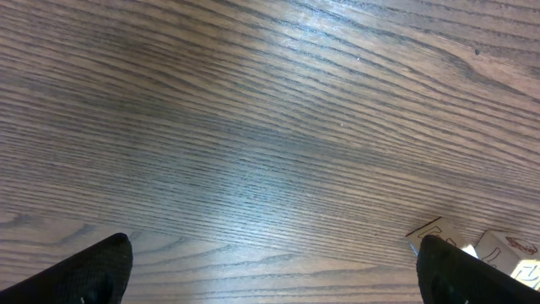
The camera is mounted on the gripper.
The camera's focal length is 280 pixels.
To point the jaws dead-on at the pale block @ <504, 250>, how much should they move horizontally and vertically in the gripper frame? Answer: 16.9 cm right, 7.7 cm down.
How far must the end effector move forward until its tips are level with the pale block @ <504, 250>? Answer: 7.5 cm.
